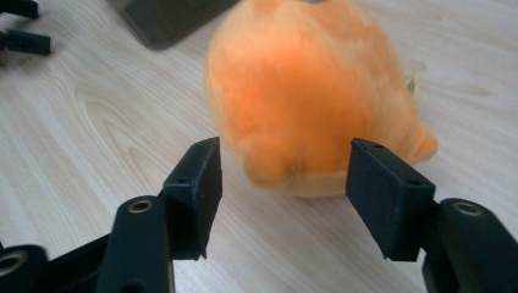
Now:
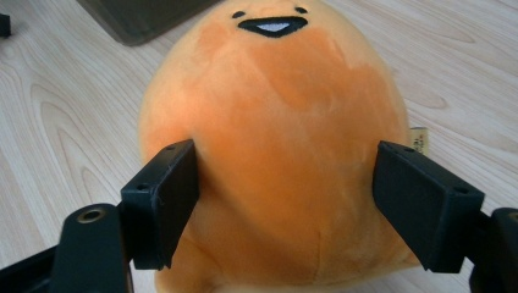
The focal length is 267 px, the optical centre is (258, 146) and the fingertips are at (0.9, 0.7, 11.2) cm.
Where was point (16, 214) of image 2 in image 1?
[78, 190]
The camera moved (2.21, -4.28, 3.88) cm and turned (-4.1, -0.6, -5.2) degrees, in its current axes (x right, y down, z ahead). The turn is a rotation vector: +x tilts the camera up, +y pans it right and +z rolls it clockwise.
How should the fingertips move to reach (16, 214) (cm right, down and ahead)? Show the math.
In image 1: (78, 190)
Lens distortion: small
Corrected for the turn = (78, 190) rotated by (4.1, 0.6, 5.2) degrees = (81, 154)
Disparity in x = 81 - 16 = 65 px
Pixels from centre = 81 - 258 = -177 px
Depth = (focal length * move right - pixels from centre * move ahead) / disparity = (267 * 2.21 - (-177) * 3.88) / 65 = (590.07 - (-686.76)) / 65 = 1276.83 / 65 = 19.6 cm
Right of the camera ≈ -18.0 cm
Down from the camera ≈ 5.1 cm
From the fingertips = (right, down, depth) - fingertips = (-18.0, 5.1, 19.6) - (0.9, 0.7, 11.2) = (-18.9, 4.4, 8.4) cm
Is that point where the fingertips would close? no
